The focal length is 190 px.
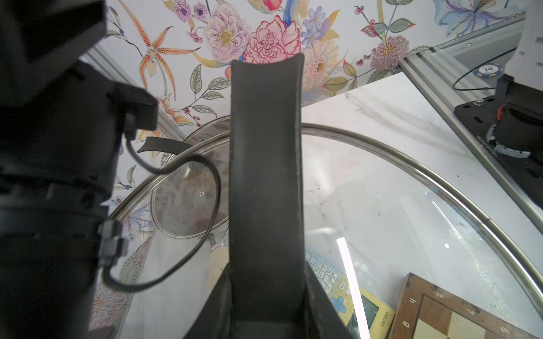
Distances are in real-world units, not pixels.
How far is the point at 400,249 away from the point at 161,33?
653 millimetres

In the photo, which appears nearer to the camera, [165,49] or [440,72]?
[440,72]

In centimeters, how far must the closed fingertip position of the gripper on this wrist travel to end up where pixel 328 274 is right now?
24.6

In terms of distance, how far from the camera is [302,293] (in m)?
0.071

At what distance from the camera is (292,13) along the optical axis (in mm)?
440

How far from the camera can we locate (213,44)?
487mm

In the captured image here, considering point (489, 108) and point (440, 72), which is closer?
point (489, 108)

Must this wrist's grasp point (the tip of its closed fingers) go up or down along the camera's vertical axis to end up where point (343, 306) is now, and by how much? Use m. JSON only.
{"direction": "down", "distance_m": 0.134}

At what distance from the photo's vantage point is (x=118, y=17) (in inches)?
17.43

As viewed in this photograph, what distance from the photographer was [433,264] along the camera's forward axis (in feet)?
0.864

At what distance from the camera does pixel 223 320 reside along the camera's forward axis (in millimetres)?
67

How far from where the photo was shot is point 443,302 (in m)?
0.214

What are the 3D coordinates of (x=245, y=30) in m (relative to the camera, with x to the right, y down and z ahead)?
(-0.057, -0.309, 0.464)

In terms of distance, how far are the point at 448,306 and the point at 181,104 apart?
2.327ft

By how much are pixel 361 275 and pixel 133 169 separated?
0.606 metres

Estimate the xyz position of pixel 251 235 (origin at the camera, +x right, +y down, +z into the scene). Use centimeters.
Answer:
(-0.7, 2.6, 7.5)

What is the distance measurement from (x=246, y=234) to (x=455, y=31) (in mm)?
692

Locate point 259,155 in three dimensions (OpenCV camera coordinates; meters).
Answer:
(-0.004, -0.004, 0.082)

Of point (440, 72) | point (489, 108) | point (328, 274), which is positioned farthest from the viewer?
point (440, 72)

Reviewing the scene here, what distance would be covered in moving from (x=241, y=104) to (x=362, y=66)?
1.862ft

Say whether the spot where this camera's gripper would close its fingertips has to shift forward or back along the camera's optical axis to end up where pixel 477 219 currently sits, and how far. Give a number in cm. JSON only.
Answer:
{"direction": "forward", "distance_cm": 3.2}

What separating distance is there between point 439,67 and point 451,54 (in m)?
0.048

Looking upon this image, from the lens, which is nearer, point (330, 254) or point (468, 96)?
point (330, 254)

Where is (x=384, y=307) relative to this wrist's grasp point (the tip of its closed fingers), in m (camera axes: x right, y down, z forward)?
(0.152, 0.124, 0.154)

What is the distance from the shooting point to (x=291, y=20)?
1.477 feet

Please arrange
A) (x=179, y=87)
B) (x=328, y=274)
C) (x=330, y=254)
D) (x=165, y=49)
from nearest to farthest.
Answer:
(x=328, y=274), (x=330, y=254), (x=165, y=49), (x=179, y=87)

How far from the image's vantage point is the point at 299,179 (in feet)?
0.257
